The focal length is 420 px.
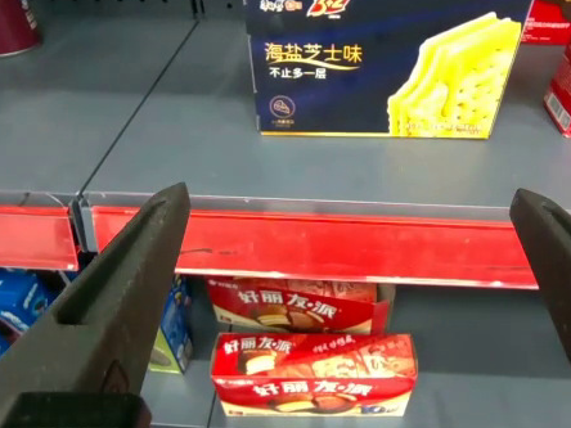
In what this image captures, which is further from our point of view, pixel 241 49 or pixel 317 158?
pixel 241 49

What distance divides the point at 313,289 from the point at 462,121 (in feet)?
1.130

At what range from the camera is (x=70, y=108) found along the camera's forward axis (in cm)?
34.4

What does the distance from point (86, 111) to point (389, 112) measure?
0.233m

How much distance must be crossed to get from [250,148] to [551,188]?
197mm

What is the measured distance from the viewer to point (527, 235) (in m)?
0.109

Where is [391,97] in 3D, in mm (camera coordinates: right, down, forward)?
(70, -77, 269)

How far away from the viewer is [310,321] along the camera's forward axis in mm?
595

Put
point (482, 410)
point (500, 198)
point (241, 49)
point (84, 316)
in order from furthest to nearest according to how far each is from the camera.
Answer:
point (482, 410), point (241, 49), point (500, 198), point (84, 316)

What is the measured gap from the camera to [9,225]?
0.274 metres

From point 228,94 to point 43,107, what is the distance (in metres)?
0.146

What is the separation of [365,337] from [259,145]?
1.099 ft

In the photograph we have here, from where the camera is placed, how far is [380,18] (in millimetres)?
237

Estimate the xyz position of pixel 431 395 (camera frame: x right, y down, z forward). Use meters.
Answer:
(0.208, 0.259, 0.576)

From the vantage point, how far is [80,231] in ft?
0.901

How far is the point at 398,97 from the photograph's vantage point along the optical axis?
0.880 ft

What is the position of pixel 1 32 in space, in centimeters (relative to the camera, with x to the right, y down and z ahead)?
(-25.9, -16.7, 40.3)

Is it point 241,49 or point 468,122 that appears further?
point 241,49

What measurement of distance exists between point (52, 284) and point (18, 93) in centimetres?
33.0

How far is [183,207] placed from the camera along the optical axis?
0.120 m

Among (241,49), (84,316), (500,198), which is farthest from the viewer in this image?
(241,49)

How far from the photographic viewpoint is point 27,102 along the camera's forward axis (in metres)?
0.356

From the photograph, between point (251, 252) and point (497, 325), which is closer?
point (251, 252)
